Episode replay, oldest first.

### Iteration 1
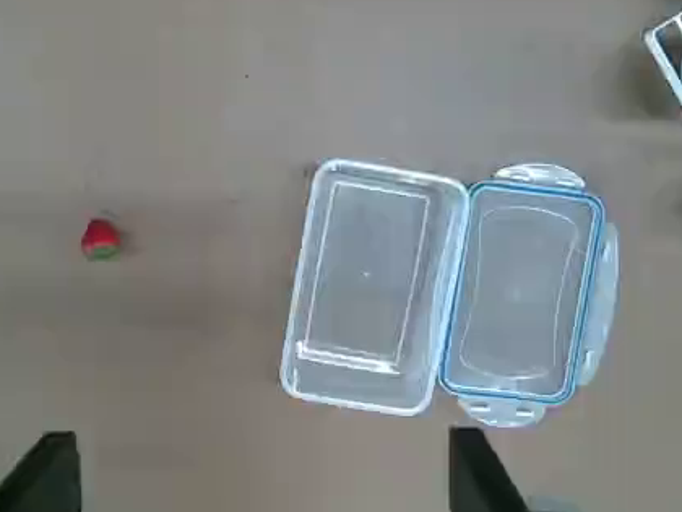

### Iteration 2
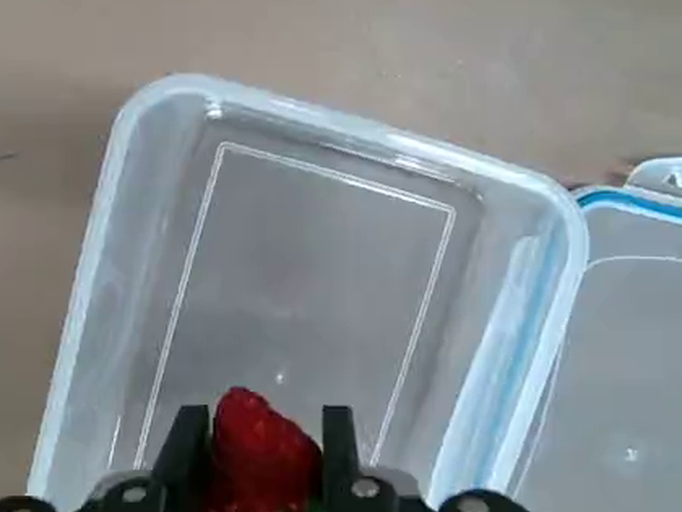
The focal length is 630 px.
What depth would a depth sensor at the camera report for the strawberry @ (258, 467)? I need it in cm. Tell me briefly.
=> Close to 14.2 cm.
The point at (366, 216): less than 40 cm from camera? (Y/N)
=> Y
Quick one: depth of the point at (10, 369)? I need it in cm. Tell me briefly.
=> It's roughly 23.7 cm from the lens.
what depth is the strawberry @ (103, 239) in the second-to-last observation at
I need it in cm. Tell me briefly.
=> Estimated at 54.8 cm.
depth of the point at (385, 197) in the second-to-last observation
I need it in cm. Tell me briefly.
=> About 57.8 cm.
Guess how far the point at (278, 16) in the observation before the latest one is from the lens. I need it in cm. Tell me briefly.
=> Somewhere near 54.5 cm.
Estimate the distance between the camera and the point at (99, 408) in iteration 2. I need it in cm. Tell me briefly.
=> Looks like 23.2 cm.
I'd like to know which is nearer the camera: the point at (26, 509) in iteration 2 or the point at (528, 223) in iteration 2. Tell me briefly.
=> The point at (26, 509) in iteration 2 is the nearer one.
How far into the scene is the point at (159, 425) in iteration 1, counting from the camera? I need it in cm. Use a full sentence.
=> The camera is 60.2 cm from the point at (159, 425) in iteration 1.
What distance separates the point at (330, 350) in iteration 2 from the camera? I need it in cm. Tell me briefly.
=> About 24.0 cm from the camera.
